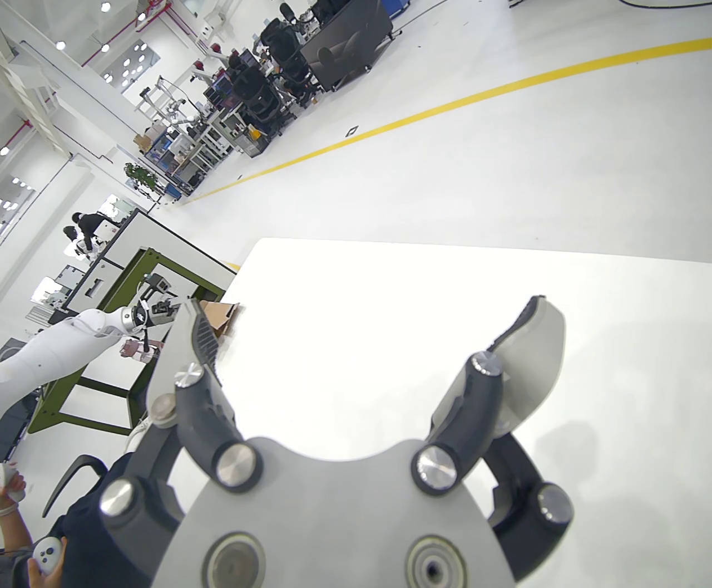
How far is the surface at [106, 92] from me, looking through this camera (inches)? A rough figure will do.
158 in
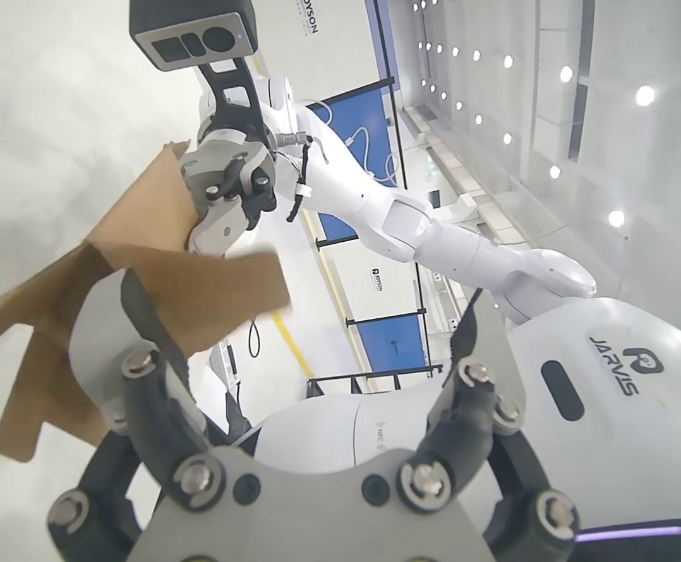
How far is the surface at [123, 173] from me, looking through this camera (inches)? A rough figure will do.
13 in
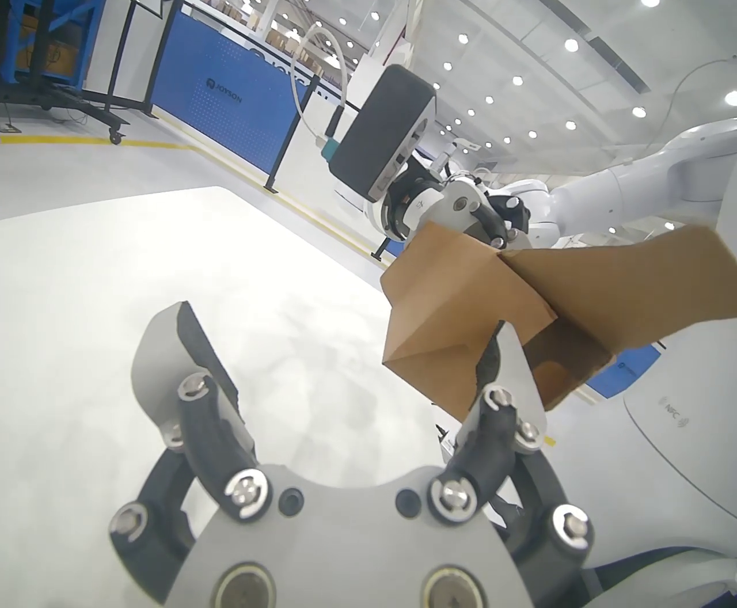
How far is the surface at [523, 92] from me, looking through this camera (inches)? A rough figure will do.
176 in
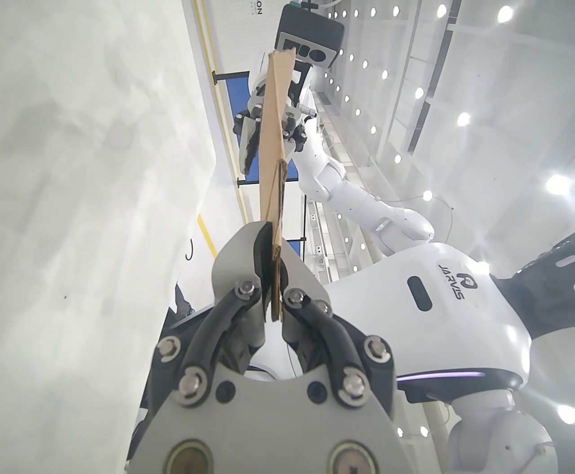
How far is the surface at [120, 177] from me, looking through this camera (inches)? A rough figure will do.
10 in
